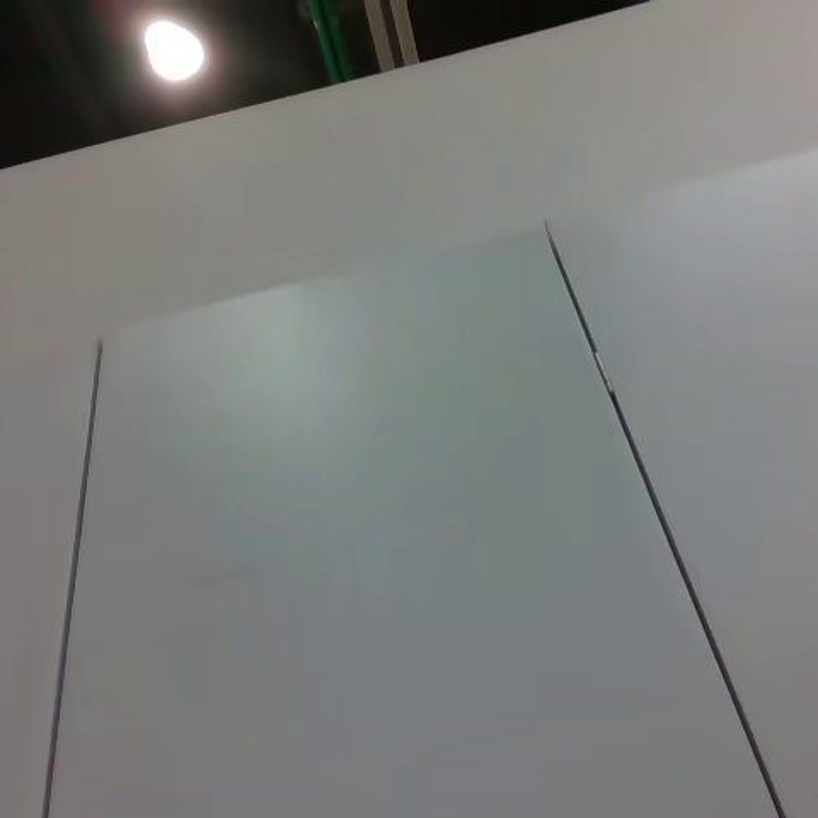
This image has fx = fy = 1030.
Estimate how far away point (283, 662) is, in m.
0.64
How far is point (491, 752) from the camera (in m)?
0.58
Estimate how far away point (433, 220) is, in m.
0.95
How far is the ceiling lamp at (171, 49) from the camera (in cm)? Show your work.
Actual span ≈ 14.9 cm
Edge pixels: (149, 61), (196, 37)
Apparent span = √((196 - 149)² + (61 - 37)²) = 53 px
Depth = focal length × actual span / apparent span = 1030 × 14.9 / 53 = 289.6 cm
